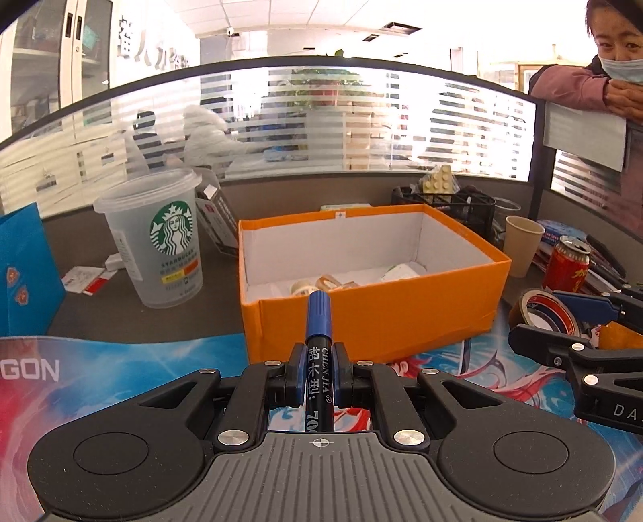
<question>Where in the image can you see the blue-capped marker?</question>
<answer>319,317</answer>
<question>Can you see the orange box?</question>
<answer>yes</answer>
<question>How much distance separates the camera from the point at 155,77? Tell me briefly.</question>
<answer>About 14.8 in.</answer>
